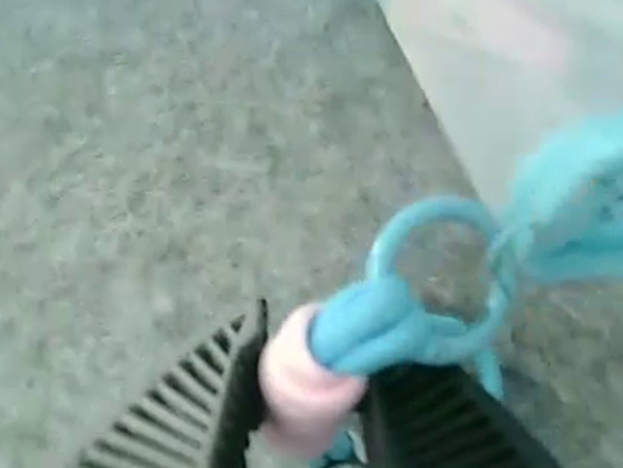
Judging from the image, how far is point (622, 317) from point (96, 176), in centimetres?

16.4 cm.

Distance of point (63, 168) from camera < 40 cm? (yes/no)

Yes.

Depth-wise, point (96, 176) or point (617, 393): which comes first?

Point (617, 393).

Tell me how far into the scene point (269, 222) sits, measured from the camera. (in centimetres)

21.7 cm.

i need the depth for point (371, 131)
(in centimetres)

22.4 cm.

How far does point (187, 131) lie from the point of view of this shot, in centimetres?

23.9 cm.

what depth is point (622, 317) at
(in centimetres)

18.4 cm.

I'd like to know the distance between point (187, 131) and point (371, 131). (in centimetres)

6.1 cm.

